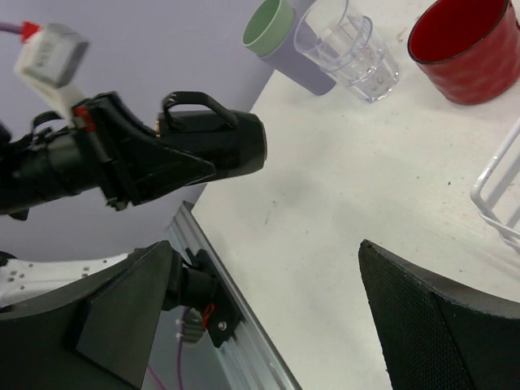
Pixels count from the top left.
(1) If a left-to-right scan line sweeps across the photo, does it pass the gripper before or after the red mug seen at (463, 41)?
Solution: before
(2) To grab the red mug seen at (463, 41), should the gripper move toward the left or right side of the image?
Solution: right
